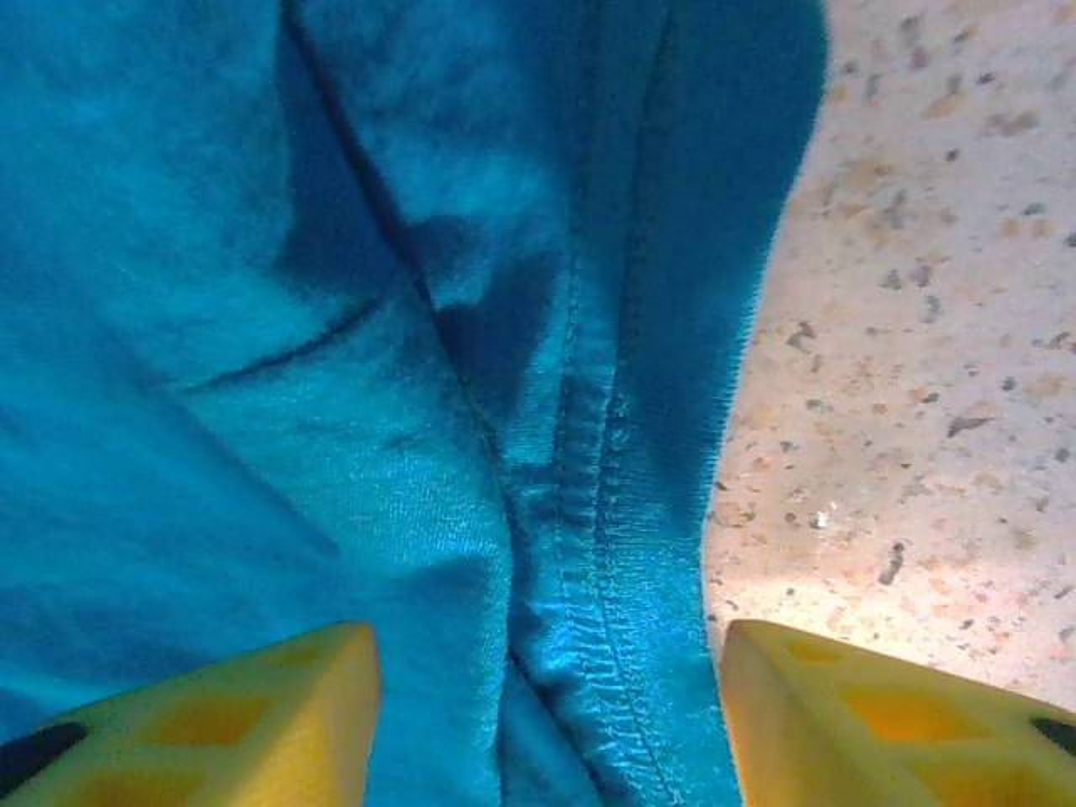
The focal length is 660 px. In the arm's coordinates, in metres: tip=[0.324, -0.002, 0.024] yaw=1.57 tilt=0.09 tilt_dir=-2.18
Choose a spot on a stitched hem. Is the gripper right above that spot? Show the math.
Stitched hem: at (602, 501)
Where the gripper would land: (554, 607)
Offset right in the picture ~ 0.007 m
Offset up in the picture ~ 0.019 m
Picture right, in the arm's axes = (cos(yaw), sin(yaw)) = (cos(1.57), sin(1.57)) = (0.001, 1.000)
Picture up, in the arm's axes = (-sin(yaw), cos(yaw)) = (-1.000, 0.001)
Move = offset right * picture right + offset up * picture up = 0.007 * (0.001, 1.000) + 0.019 * (-1.000, 0.001) = (-0.019, 0.007) m
Goal = tip + move = (0.324, -0.002) + (-0.019, 0.007) = (0.305, 0.005) m
Distance to move = sqrt((-0.019)**2 + 0.007**2) = 0.02025 m
Lined up (within 0.02 m)? 0.02025 >= 0.02, so no
